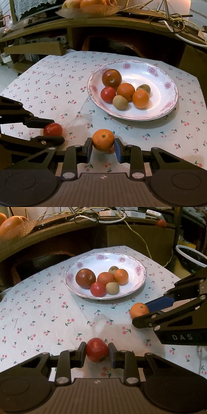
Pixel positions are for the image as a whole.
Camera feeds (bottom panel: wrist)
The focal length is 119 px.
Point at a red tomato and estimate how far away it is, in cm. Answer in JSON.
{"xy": [97, 349], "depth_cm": 14.0}
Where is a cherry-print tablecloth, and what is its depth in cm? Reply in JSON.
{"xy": [40, 310], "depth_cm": 23.1}
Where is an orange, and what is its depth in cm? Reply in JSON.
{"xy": [138, 309], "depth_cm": 16.6}
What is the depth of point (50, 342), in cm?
18.7
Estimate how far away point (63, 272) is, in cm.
30.7
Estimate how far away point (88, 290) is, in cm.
23.8
